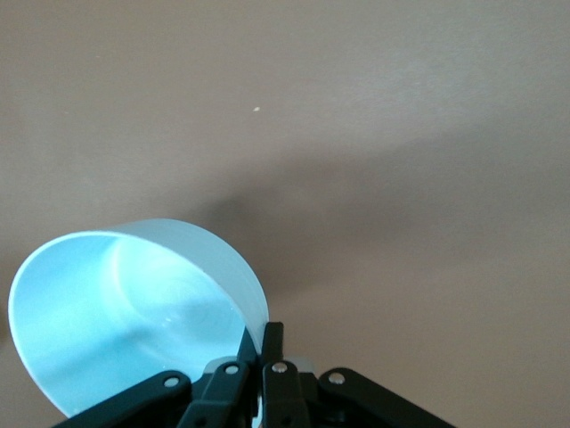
point (290,209) depth from viewpoint (m) = 0.344
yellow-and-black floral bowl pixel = Yellow-and-black floral bowl not visible.
tilted blue bowl position in the image = (124,311)
